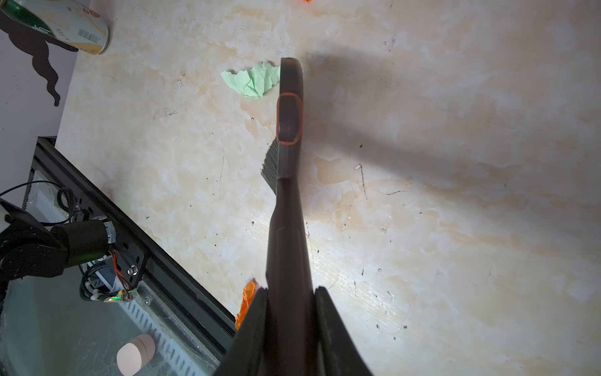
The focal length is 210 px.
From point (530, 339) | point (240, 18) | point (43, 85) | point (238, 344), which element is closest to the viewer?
point (238, 344)

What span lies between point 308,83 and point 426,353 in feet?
0.93

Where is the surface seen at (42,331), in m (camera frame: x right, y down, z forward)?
(-0.538, 0.311, 0.454)

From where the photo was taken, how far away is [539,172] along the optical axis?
172mm

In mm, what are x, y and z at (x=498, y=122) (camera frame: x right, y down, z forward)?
(179, -45, 182)

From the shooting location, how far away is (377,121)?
0.22 meters

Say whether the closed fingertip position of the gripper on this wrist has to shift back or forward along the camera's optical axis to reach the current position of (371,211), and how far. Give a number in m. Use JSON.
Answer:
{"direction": "forward", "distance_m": 0.125}

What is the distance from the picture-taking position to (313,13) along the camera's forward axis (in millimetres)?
243

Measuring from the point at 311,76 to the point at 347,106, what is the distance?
54mm

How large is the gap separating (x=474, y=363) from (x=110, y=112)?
0.59 meters

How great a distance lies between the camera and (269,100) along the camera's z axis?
0.26 metres

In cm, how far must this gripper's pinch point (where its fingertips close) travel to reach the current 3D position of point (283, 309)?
1.8

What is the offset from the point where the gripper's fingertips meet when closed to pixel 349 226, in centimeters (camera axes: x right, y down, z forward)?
(6.4, -0.3, 13.2)

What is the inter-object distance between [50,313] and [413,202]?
2.341ft

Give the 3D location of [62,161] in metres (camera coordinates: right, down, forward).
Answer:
(-0.476, -0.033, 0.437)

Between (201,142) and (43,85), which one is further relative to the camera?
(43,85)

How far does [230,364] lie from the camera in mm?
58

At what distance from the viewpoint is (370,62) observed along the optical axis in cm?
22.0

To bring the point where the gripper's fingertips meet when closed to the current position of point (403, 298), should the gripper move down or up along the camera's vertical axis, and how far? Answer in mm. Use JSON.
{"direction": "down", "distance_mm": 60}

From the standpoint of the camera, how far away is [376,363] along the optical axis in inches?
8.51

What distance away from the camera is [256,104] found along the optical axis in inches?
10.61

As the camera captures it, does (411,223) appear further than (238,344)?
Yes

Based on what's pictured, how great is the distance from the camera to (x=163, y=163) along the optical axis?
1.081 feet

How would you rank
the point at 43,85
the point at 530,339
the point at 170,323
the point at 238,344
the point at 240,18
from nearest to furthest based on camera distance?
the point at 238,344, the point at 530,339, the point at 240,18, the point at 170,323, the point at 43,85

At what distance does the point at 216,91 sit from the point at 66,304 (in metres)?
0.51

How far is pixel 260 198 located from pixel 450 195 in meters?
0.20

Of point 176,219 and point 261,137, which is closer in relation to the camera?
point 261,137
